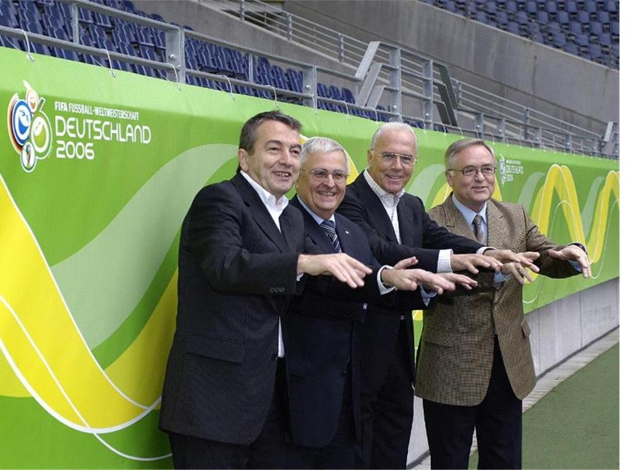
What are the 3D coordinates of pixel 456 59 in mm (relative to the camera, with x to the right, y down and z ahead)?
(2619, -3211, 19454)

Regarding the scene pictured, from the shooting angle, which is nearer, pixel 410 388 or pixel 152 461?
pixel 152 461

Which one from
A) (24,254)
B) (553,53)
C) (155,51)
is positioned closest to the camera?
(24,254)

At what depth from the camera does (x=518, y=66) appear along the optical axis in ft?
64.9

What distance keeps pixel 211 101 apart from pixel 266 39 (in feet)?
39.5

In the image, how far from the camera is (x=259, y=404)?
2.99m

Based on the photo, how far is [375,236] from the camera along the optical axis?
377 centimetres

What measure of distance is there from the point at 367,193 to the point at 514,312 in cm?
73

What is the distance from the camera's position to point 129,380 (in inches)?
126

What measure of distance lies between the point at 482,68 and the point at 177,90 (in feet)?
54.8

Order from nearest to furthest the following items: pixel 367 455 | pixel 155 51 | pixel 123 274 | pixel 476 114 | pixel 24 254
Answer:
pixel 24 254, pixel 123 274, pixel 367 455, pixel 476 114, pixel 155 51

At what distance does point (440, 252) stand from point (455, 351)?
50 centimetres

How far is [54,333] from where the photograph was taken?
2.79 meters

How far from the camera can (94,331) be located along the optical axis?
3018mm

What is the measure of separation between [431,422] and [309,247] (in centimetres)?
117

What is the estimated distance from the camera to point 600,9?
21911 millimetres

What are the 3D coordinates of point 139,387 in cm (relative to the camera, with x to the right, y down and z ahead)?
(-53, 47, 326)

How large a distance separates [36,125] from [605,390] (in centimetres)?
619

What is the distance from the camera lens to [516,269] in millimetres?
3569

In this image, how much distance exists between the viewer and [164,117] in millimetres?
3347

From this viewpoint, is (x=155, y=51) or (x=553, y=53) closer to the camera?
(x=155, y=51)

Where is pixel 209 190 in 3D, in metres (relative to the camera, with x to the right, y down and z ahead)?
(-0.29, -0.13, 2.99)
